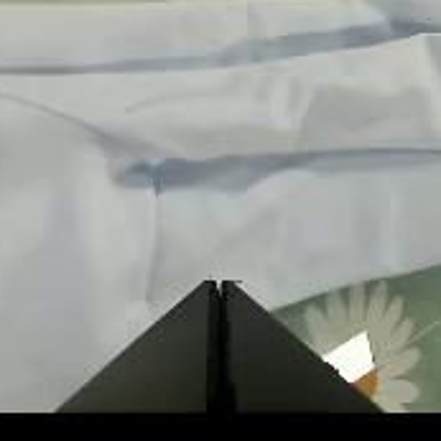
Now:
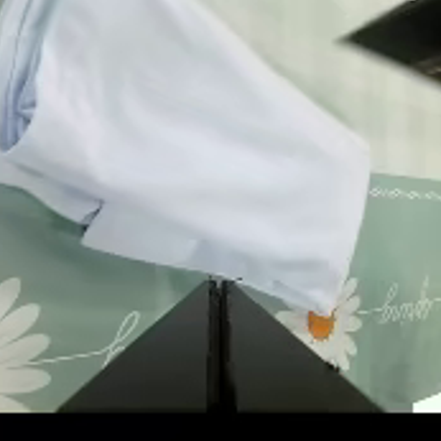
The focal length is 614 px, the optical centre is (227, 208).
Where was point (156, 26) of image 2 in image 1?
out of view
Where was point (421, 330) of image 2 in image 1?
out of view
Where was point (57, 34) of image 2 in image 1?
out of view
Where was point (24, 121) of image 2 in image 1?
out of view
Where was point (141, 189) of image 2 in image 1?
[4, 362]
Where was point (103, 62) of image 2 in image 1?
out of view
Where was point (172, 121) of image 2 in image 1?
[27, 225]
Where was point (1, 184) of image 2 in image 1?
out of view
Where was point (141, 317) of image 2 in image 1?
out of view
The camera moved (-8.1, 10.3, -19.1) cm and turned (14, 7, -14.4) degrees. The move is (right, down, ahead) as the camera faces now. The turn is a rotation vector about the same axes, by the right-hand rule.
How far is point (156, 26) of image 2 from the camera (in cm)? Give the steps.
Match in image 1: out of view, so can't triangulate
Depth ≈ 42.3 cm
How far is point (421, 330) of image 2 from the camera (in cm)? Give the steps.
Match in image 1: out of view, so can't triangulate
Depth ≈ 64.5 cm
